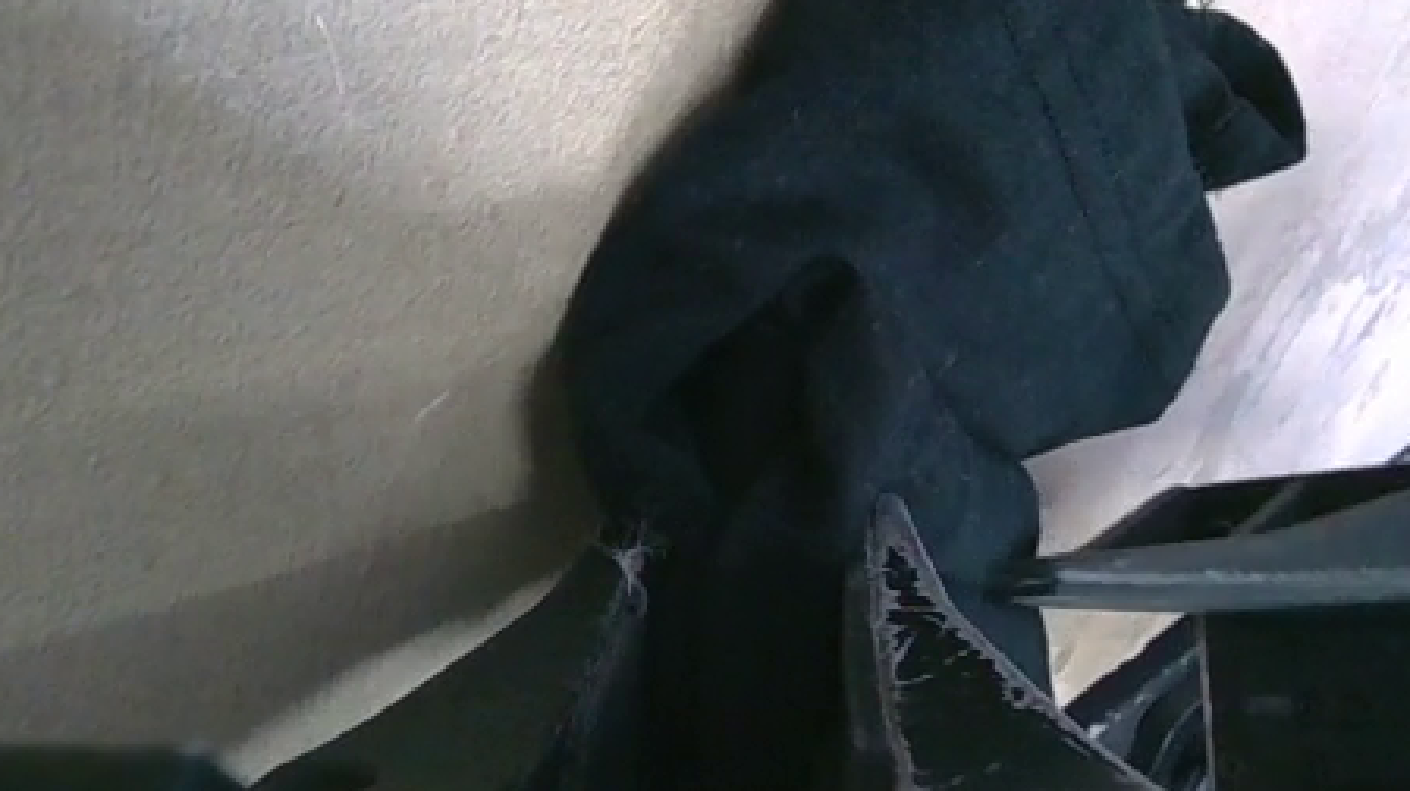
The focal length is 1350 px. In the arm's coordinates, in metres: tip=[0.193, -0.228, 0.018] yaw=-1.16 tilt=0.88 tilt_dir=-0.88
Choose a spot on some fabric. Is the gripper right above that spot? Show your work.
Fabric: at (905, 284)
Going straight down, the gripper lands at: (665, 453)
Error right in the picture ≈ 0.025 m
Error up in the picture ≈ 0.019 m
Picture right, in the arm's axes = (cos(yaw), sin(yaw)) = (cos(-1.16), sin(-1.16)) = (0.399, -0.917)
Picture up, in the arm's axes = (-sin(yaw), cos(yaw)) = (0.917, 0.399)
Move = error right × picture right + error up × picture up = 0.025 × (0.399, -0.917) + 0.019 × (0.917, 0.399) = (0.027, -0.015) m
Target = tip + move = (0.193, -0.228) + (0.027, -0.015) = (0.220, -0.243) m
Length of the move = √(0.027² + (-0.015)²) = 0.031 m
Lined up (within 0.02 m)? 0.031 ≥ 0.02, so no
